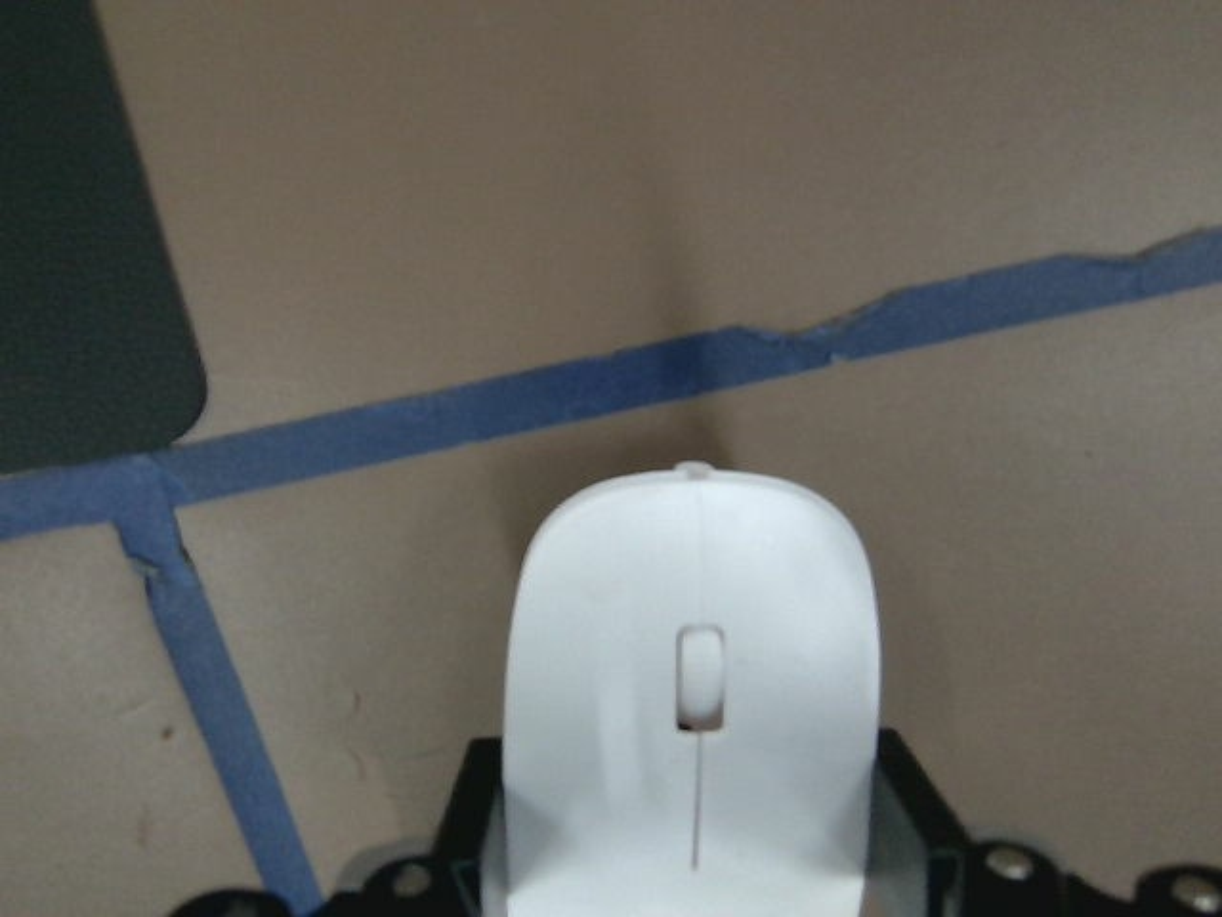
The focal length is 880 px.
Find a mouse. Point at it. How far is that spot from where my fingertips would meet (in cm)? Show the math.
Where the fingertips would meet: at (682, 784), depth ≈ 16.0 cm
Mouse: at (694, 663), depth ≈ 14.0 cm
Forward = object depth - fingertip depth = 14.0 - 16.0 = -2.0 cm
Right of the fingertips ≈ 0.1 cm
Down from the fingertips ≈ -2.6 cm
Distance = √(forward² + right² + down²) = √((-2.0)² + 0.1² + (-2.6)²) = 3.3 cm
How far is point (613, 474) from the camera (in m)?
0.148
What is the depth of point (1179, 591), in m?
0.162
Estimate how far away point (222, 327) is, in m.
0.137
